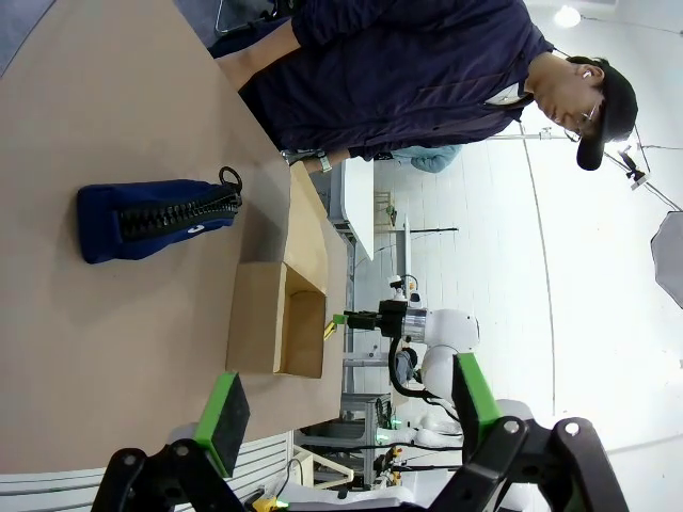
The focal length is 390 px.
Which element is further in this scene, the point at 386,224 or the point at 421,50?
the point at 386,224

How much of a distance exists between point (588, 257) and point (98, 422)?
15.647ft

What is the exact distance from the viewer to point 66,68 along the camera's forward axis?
0.281 m

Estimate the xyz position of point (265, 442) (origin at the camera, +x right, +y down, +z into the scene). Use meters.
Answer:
(-0.210, 0.484, 0.952)

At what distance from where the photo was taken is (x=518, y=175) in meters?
4.490

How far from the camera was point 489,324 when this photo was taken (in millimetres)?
4132

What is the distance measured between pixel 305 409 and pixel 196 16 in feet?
6.192

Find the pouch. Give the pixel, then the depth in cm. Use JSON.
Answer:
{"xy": [154, 216], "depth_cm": 32.2}

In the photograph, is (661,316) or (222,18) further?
(661,316)

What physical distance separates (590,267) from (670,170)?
1.636 metres

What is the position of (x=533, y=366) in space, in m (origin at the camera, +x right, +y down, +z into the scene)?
(2.103, 1.156, 3.837)

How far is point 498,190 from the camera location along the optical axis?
178.06 inches

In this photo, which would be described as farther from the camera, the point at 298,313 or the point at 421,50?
the point at 298,313

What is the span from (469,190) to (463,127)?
4107 mm

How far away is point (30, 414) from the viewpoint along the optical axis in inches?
9.51

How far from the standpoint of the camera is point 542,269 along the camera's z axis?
160.92 inches

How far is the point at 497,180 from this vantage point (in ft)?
14.970

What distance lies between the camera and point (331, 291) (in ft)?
3.786
